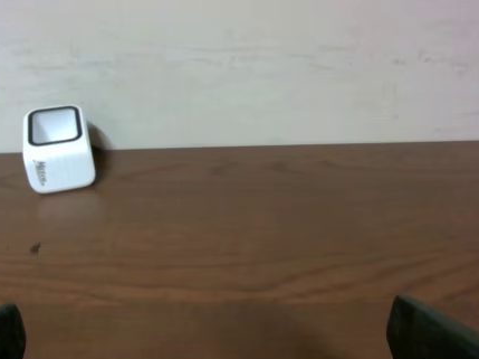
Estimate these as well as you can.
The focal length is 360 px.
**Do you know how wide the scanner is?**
Roughly 3.4 inches

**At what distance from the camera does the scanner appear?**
Roughly 18.7 inches

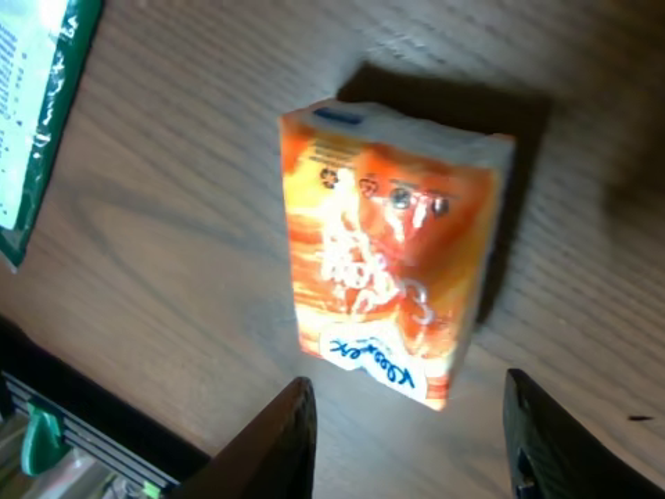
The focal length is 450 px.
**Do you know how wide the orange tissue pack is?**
Roughly 1.8 inches

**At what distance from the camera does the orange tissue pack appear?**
Roughly 4.0 inches

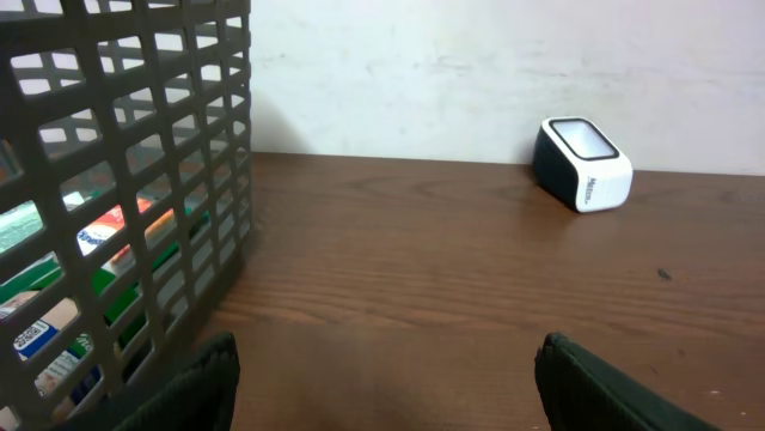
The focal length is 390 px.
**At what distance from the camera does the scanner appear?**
Roughly 18.3 inches

